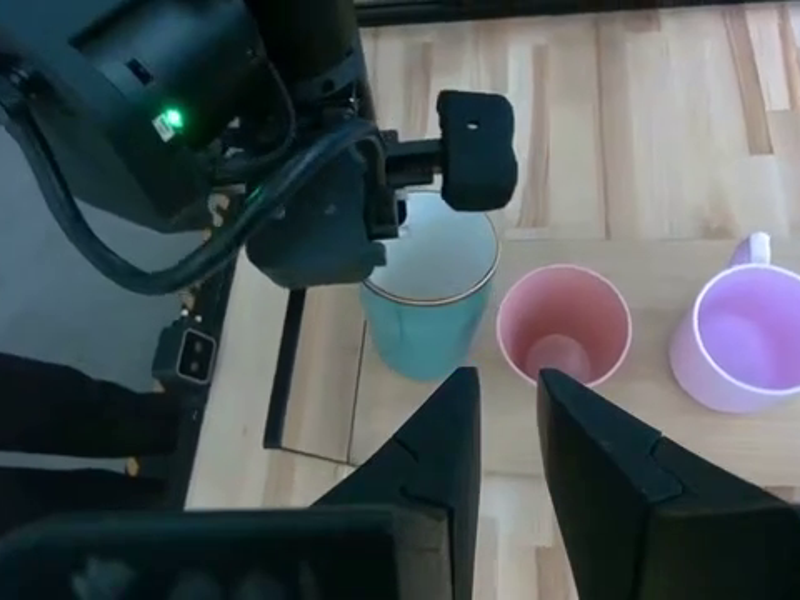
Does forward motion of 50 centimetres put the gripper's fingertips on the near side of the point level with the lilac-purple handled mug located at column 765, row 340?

No.

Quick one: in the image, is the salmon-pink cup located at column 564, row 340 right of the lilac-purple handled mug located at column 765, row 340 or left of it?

left

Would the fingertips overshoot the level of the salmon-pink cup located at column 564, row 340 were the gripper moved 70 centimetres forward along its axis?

Yes.

